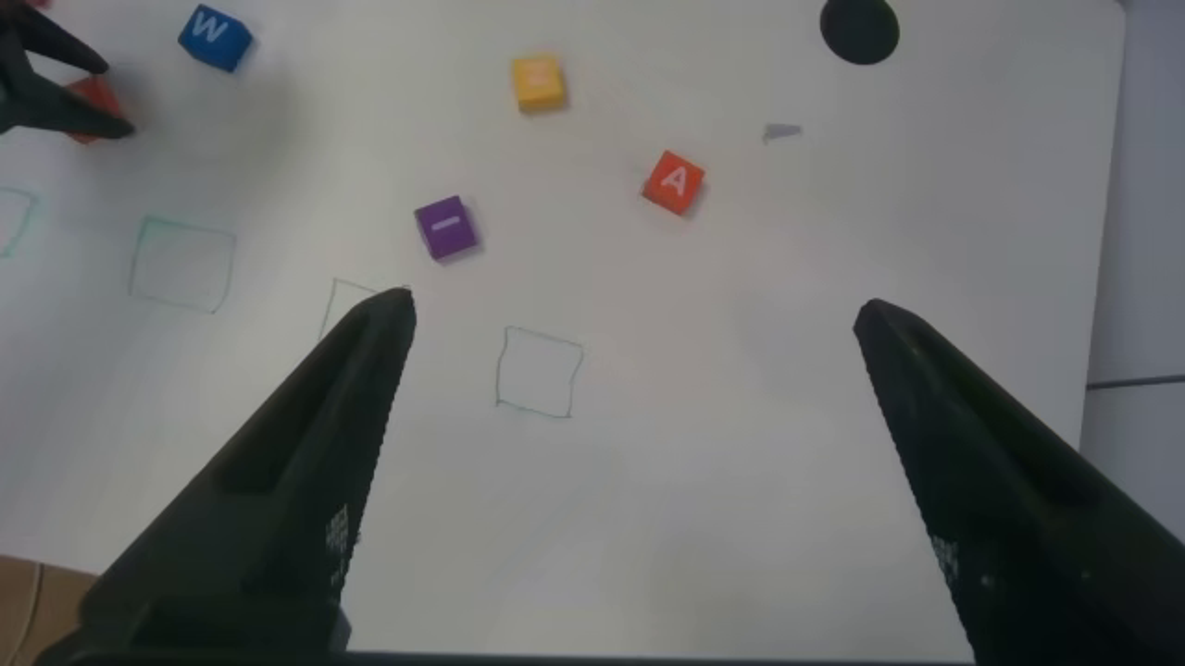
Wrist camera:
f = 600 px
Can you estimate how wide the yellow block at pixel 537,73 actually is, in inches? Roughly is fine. 1 inch
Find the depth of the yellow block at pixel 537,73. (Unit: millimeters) 386 millimeters
